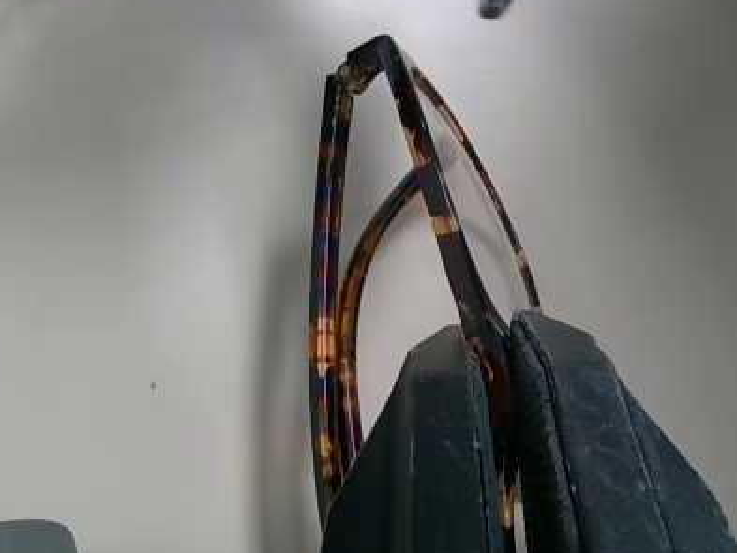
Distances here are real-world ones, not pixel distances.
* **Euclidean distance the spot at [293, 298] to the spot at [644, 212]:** 7.3cm.
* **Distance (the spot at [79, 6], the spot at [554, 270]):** 14.5cm.
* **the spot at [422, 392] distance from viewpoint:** 7.6cm.
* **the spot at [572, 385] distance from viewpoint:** 7.4cm.
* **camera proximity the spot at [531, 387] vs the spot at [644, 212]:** The spot at [531, 387].
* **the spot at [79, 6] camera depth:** 19.9cm.
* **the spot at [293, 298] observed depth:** 14.4cm.
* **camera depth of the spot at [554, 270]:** 14.1cm.
